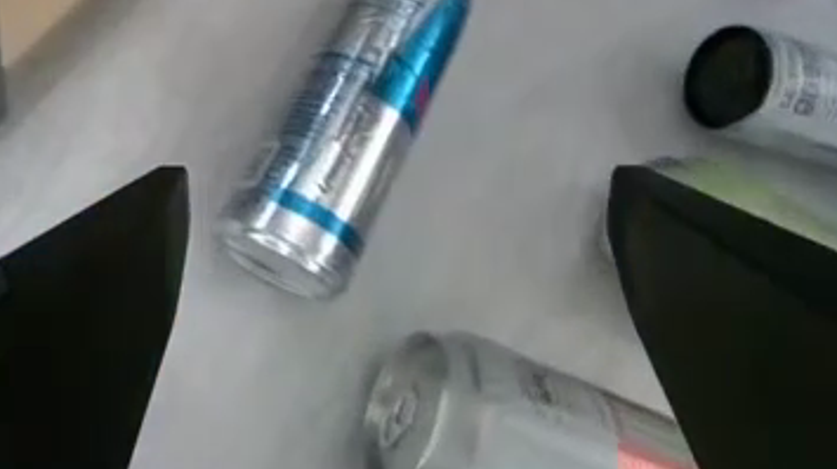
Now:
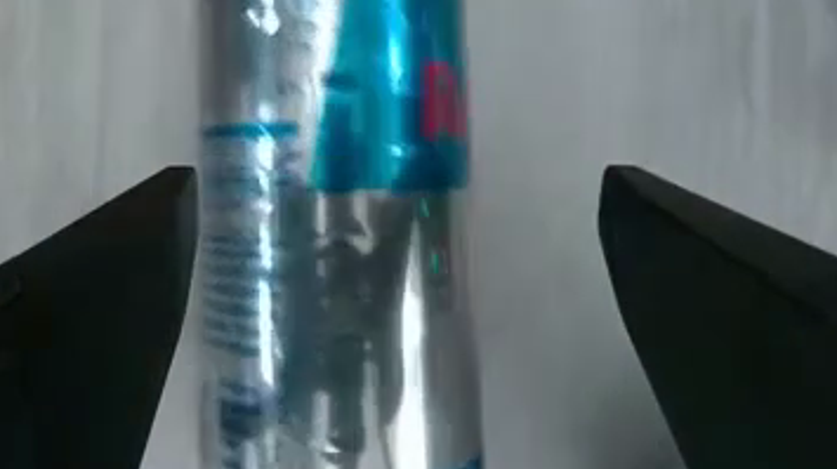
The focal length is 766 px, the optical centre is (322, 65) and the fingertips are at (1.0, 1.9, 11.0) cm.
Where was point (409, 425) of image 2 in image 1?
[350, 196]
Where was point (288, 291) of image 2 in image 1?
[333, 116]
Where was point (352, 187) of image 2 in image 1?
[382, 97]
